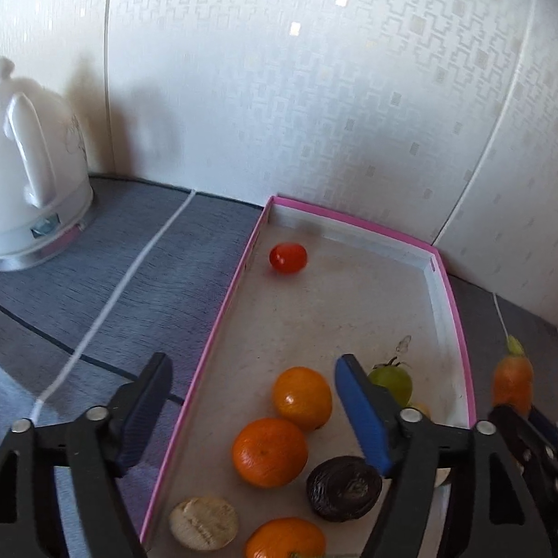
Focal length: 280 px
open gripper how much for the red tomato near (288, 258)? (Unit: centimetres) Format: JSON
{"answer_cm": 3.1}
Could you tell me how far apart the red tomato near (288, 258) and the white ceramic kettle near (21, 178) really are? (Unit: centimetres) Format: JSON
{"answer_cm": 23.1}
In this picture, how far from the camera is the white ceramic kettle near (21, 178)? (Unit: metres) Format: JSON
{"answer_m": 0.157}
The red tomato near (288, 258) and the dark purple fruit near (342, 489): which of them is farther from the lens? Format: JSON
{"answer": "red tomato"}
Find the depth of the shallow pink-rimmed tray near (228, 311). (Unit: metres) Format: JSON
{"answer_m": 0.185}
